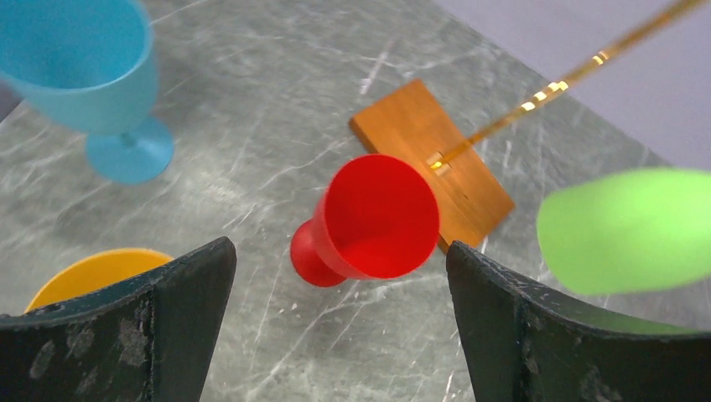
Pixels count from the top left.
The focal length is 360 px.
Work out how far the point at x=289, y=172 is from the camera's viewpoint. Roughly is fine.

Estimated at 40 cm.

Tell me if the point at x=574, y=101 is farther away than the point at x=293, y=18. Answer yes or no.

yes

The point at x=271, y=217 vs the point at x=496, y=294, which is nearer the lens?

Should be the point at x=496, y=294.

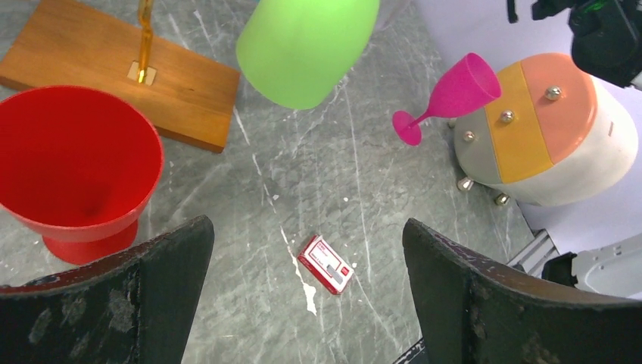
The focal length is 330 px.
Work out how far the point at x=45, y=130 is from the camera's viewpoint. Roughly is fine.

Estimated at 18 cm.

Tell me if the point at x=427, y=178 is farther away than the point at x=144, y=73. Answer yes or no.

yes

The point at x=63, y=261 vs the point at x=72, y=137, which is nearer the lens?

Should be the point at x=72, y=137.

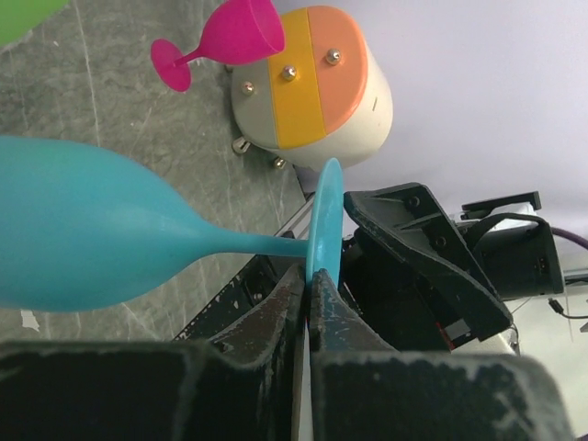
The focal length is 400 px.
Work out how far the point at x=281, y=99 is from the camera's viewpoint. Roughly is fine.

Estimated at 62 cm.

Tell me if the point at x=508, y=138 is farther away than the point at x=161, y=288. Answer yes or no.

yes

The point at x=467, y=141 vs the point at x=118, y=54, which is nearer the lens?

Should be the point at x=118, y=54.

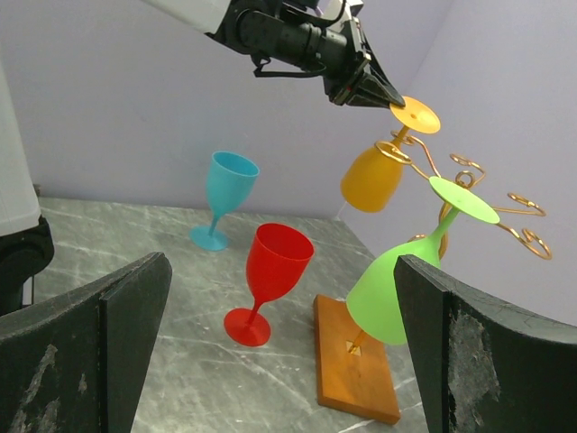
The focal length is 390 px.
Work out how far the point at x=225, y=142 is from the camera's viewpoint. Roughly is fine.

Estimated at 79 cm.

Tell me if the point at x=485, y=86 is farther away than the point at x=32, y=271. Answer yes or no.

yes

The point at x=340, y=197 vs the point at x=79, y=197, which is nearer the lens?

Should be the point at x=79, y=197.

